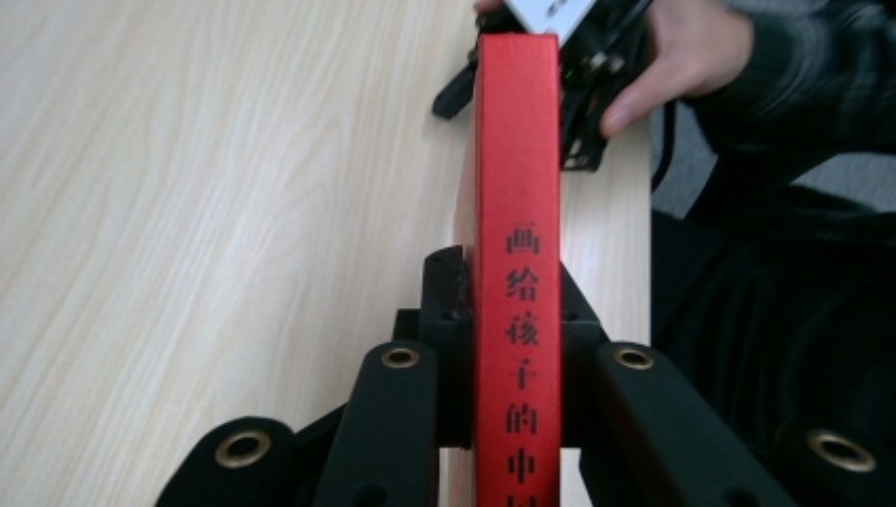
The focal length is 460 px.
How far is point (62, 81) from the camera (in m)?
0.341
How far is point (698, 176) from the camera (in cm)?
117.0
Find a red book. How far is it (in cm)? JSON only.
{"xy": [514, 248], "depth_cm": 7.1}
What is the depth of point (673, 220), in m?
0.438
